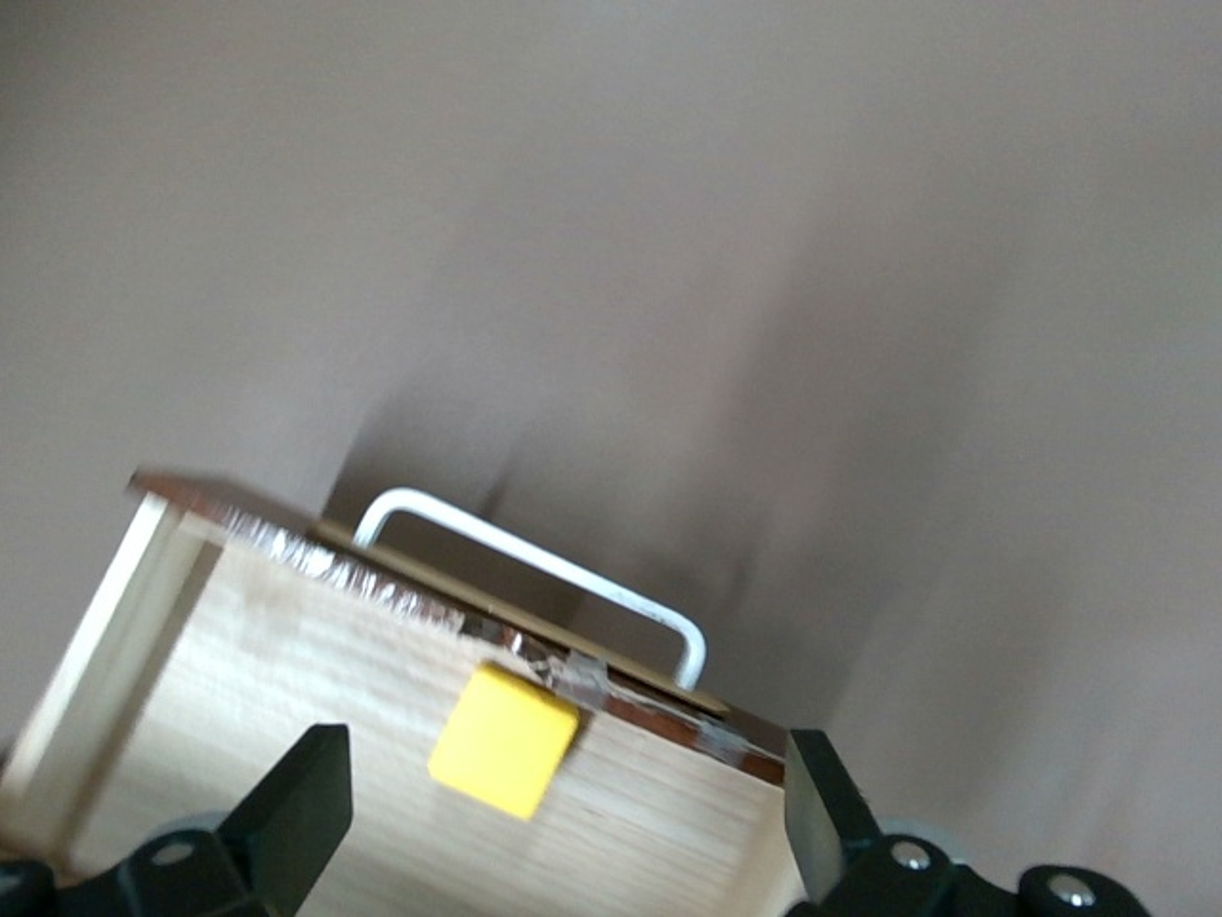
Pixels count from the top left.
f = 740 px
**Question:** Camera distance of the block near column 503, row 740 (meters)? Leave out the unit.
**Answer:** 0.317

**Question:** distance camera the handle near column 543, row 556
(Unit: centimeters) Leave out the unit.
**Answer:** 34.7

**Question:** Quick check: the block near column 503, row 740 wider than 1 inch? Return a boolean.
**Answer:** true

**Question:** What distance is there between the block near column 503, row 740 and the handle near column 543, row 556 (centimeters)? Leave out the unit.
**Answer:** 8.2

